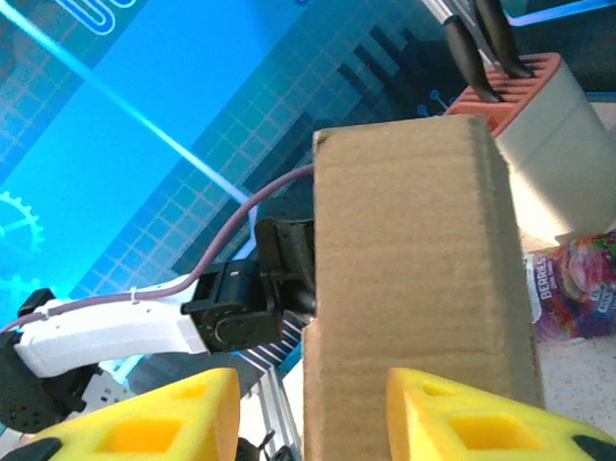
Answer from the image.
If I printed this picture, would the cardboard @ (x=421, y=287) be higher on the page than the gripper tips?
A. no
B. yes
B

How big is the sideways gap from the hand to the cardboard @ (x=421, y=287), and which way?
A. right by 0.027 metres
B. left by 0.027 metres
A

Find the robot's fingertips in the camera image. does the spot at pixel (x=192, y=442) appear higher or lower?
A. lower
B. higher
A

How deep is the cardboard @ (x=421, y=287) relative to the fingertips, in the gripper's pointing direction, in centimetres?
2.3 centimetres

